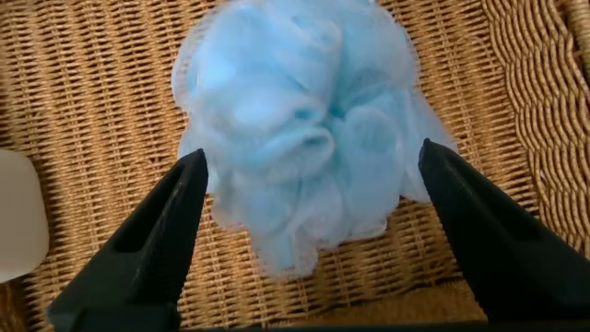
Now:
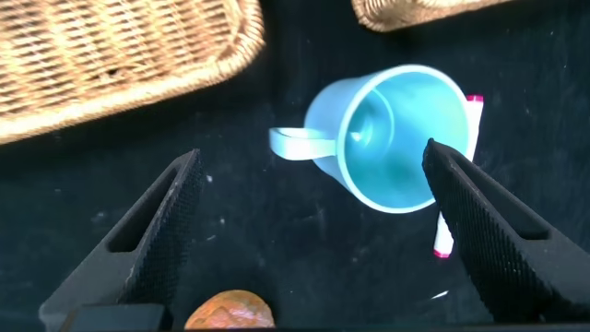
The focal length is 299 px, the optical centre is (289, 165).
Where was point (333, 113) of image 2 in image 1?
out of view
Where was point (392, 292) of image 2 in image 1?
out of view
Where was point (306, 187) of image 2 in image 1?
out of view
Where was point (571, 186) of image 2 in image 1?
out of view
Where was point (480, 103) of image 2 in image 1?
out of view
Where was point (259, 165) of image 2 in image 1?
out of view
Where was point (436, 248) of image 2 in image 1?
out of view
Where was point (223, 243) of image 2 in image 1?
out of view
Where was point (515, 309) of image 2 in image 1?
on the gripper
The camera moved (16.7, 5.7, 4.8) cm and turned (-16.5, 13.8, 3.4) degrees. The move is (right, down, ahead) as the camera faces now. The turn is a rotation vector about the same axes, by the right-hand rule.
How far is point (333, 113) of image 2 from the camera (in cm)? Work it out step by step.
Match in image 1: out of view, so can't triangulate
Depth ≈ 16.1 cm
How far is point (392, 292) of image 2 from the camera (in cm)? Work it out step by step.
Match in image 1: out of view, so can't triangulate
Depth ≈ 28.7 cm
